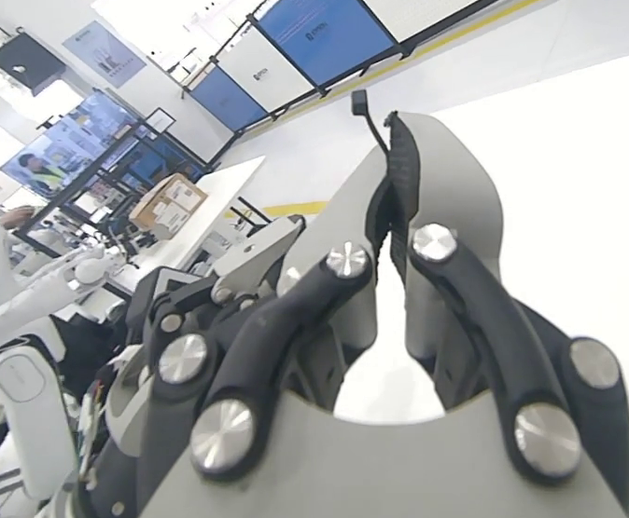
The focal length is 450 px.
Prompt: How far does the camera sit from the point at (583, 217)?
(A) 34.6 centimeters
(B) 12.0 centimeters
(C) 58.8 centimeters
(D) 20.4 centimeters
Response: A

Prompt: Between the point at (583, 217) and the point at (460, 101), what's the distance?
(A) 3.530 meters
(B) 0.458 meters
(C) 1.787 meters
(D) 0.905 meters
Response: C

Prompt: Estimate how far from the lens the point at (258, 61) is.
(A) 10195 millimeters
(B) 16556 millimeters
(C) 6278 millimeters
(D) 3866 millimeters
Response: D

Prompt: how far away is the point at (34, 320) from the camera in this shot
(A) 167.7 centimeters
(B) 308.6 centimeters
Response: A

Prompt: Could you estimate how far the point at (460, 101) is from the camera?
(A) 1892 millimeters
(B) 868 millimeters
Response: A

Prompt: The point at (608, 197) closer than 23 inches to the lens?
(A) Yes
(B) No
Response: A

